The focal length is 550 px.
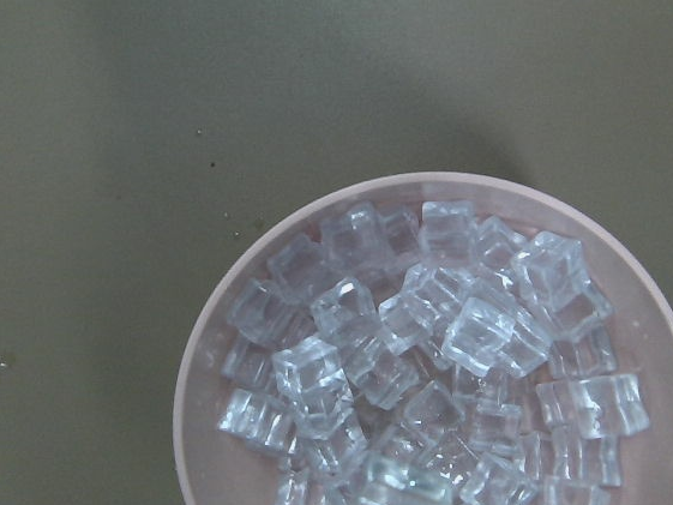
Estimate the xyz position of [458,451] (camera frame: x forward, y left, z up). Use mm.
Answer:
(262, -58, -95)

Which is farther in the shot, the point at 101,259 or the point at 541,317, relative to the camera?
the point at 101,259

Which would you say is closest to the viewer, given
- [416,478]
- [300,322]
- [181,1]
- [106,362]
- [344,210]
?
[416,478]

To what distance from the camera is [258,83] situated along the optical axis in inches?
11.63

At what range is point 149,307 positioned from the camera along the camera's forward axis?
1.016 feet

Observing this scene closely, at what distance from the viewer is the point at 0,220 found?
0.308 meters

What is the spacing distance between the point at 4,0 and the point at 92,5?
0.158 ft

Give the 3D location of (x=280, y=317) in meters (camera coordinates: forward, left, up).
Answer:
(0.237, 0.024, -0.028)

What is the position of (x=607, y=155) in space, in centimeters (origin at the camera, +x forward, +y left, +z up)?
(29.2, -14.3, 5.1)

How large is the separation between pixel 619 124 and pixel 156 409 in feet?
0.974

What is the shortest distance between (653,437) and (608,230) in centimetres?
11.4

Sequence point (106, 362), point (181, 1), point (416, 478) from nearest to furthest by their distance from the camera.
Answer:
point (416, 478) → point (181, 1) → point (106, 362)

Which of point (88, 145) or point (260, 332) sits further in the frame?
point (88, 145)

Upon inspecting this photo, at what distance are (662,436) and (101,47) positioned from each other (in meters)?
0.324

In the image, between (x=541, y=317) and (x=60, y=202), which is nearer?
(x=541, y=317)

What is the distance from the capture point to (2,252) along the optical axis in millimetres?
310

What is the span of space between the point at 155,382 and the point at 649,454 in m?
0.248

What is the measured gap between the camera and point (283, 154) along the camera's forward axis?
0.299 m

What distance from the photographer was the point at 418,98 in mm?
293

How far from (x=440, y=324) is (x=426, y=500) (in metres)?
0.105

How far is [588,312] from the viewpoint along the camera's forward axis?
0.768 feet

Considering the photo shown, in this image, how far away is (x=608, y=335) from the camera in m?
0.238

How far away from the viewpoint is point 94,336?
0.312 m
